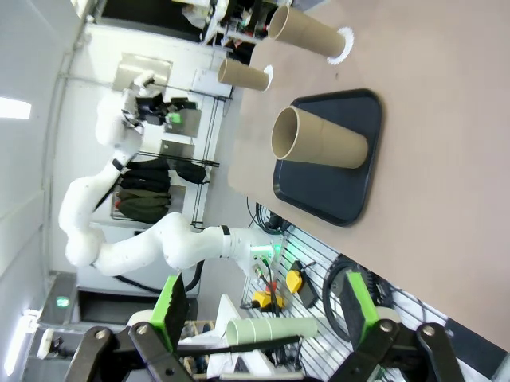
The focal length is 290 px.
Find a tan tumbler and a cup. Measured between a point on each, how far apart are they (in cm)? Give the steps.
Tan tumbler: at (304, 137), depth ≈ 41.4 cm
Cup: at (234, 73), depth ≈ 84.5 cm
Offset across the image ≈ 33.2 cm
Depth offset = 84.5 - 41.4 = 43.1 cm
Distance = √(offset across the image² + depth offset²) = √(33.2² + 43.1²) = 54.4 cm
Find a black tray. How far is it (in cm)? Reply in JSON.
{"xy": [330, 192], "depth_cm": 57.3}
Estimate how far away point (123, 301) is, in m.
4.550
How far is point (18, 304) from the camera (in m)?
2.550
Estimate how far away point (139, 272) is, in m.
4.210
